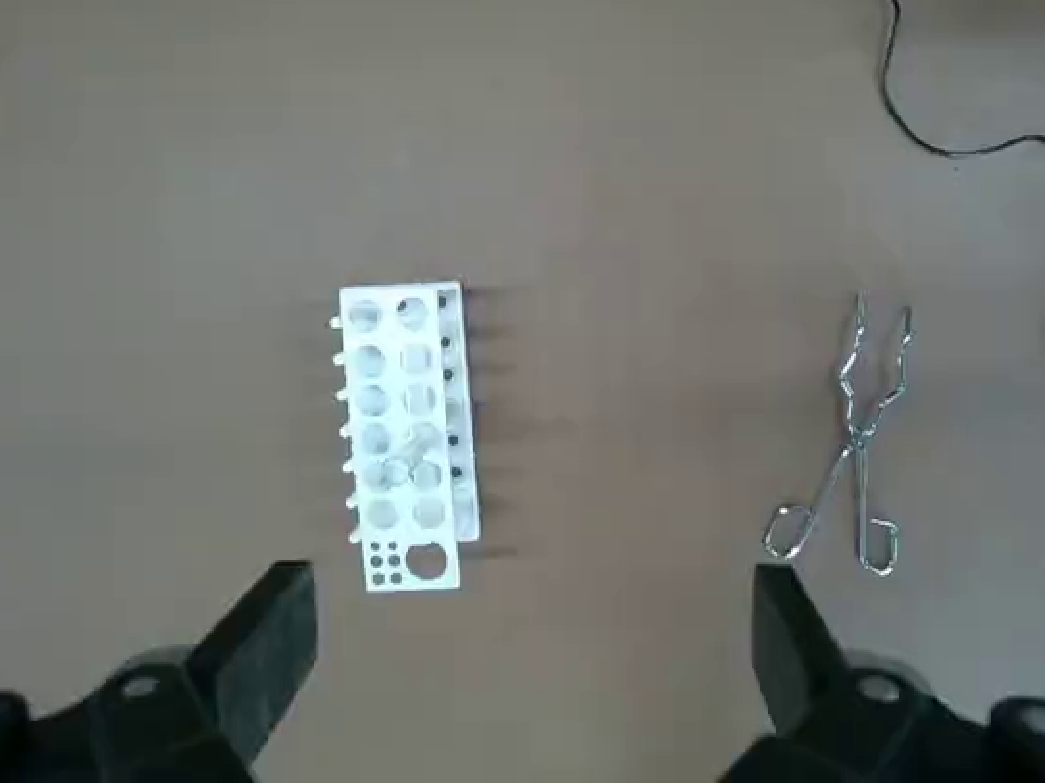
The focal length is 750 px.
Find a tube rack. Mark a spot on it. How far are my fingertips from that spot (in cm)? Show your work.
Where the fingertips would meet: pixel (539, 574), depth ≈ 15.6 cm
Tube rack: pixel (405, 433), depth ≈ 53.3 cm
Ahead = object depth - fingertip depth = 53.3 - 15.6 = 37.7 cm
Right of the fingertips ≈ -11.6 cm
Down from the fingertips ≈ 2.2 cm
Straight-line distance = √(ahead² + right² + down²) = √(37.7² + (-11.6)² + 2.2²) = 39.5 cm
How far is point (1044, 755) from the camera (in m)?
0.08
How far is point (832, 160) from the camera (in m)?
0.60
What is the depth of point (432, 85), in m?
0.60
